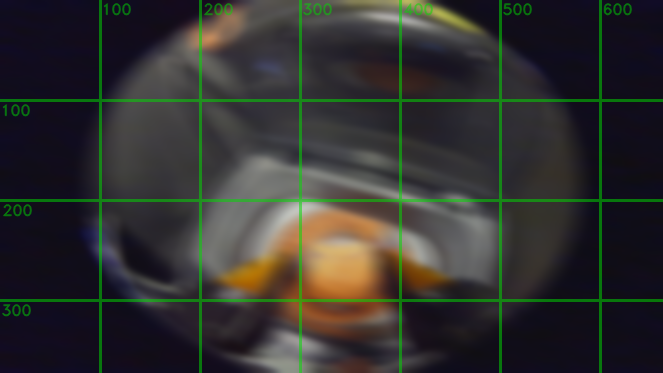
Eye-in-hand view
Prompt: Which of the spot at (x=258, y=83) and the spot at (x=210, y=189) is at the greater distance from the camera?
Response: spot at (x=210, y=189)

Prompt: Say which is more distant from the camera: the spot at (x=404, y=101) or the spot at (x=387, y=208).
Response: spot at (x=387, y=208)

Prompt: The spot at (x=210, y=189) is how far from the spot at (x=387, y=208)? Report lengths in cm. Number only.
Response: 105.4

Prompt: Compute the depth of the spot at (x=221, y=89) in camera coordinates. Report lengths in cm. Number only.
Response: 43.4

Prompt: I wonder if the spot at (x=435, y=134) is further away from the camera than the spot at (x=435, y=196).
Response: No

